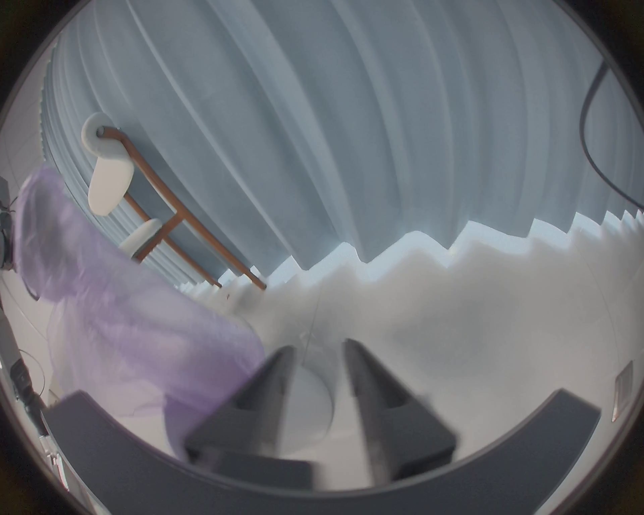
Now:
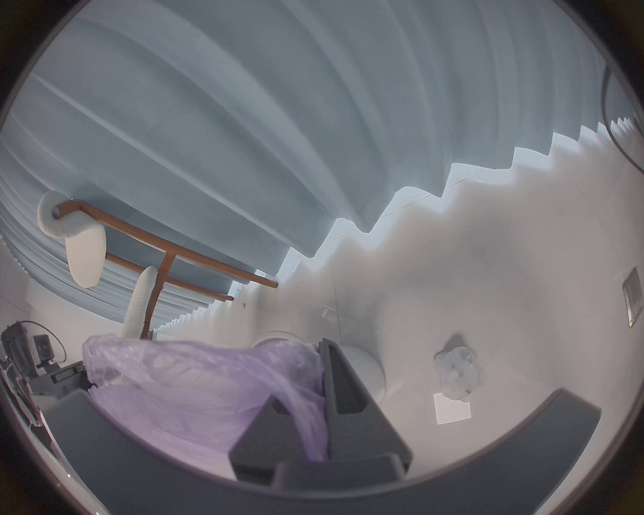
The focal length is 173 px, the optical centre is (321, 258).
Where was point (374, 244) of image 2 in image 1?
[369, 279]
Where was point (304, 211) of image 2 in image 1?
[313, 224]
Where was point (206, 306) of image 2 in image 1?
[194, 283]
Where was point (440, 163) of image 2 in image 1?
[454, 215]
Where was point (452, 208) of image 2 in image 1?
[457, 265]
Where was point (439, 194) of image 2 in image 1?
[447, 247]
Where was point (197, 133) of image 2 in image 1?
[242, 119]
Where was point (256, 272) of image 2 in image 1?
[251, 267]
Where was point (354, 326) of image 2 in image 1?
[320, 352]
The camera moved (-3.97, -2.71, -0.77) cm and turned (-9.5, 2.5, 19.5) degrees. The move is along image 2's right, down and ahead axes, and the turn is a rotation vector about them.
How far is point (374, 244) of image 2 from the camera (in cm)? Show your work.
In image 1: (369, 279)
Lens distortion: small
With the camera's turn undone = (369, 279) rotated by (9.5, -2.5, -19.5) degrees = (361, 235)
Parallax in x = 361 - 374 = -13 px
Pixels from centre = 361 - 321 = 40 px
Depth = (focal length × move right - pixels from centre × move ahead) / parallax = (173 × (-3.97) - 40 × (-0.77)) / (-13) = (-686.81 - (-30.8)) / (-13) = -656.01 / (-13) = 50.5 cm
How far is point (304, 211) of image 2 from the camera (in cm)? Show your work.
In image 1: (313, 224)
Lens distortion: small
With the camera's turn undone = (313, 224) rotated by (9.5, -2.5, -19.5) degrees = (289, 200)
Parallax in x = 289 - 304 = -15 px
Pixels from centre = 289 - 321 = -32 px
Depth = (focal length × move right - pixels from centre × move ahead) / parallax = (173 × (-3.97) - (-32) × (-0.77)) / (-15) = (-686.81 - 24.64) / (-15) = -711.45 / (-15) = 47.4 cm
